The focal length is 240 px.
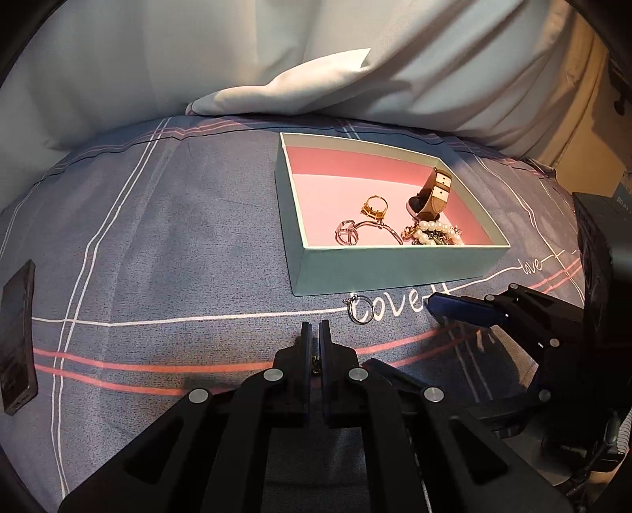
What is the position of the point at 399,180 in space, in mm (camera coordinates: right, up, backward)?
(104, 108, -280)

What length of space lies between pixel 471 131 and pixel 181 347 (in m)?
0.64

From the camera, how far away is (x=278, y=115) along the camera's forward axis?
0.34 meters

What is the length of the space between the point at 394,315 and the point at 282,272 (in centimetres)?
8.5

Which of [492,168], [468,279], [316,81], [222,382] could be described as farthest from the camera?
[492,168]

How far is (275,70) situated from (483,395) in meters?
0.50

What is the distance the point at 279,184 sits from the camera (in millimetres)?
206

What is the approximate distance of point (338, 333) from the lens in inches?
5.88

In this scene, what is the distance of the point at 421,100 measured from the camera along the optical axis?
285 millimetres

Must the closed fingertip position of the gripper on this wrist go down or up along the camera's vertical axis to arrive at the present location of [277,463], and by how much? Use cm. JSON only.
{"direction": "down", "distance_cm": 6.8}

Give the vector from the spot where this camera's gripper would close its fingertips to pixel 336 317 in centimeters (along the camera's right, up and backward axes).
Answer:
(1.3, 0.2, -2.6)

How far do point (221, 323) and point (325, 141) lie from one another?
0.638ft

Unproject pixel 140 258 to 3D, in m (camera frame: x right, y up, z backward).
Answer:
(-0.143, 0.007, -0.161)

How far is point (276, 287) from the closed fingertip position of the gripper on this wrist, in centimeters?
4.6

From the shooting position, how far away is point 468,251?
0.532 ft

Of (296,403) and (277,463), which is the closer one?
(296,403)

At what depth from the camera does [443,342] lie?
161mm

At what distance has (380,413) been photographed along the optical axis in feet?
0.20

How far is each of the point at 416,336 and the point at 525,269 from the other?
8.53 inches

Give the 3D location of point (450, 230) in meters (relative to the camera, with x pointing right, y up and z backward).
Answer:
(0.138, 0.038, -0.223)

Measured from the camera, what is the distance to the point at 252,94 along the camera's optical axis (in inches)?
10.43

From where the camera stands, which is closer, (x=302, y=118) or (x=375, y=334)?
(x=375, y=334)

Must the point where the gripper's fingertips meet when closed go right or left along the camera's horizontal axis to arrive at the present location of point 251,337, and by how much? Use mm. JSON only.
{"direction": "left", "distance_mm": 38}

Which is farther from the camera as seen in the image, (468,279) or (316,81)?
(316,81)

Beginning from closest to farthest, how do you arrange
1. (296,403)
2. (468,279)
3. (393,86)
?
(296,403) < (468,279) < (393,86)

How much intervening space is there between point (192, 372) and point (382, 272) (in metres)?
0.14

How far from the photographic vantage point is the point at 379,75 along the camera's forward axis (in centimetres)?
24.9
